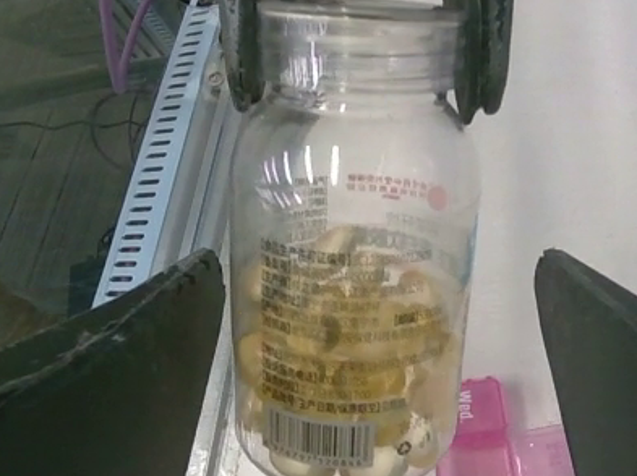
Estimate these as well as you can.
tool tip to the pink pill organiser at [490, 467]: 8.1 in
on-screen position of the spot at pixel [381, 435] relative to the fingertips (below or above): below
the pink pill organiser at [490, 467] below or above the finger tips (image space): below
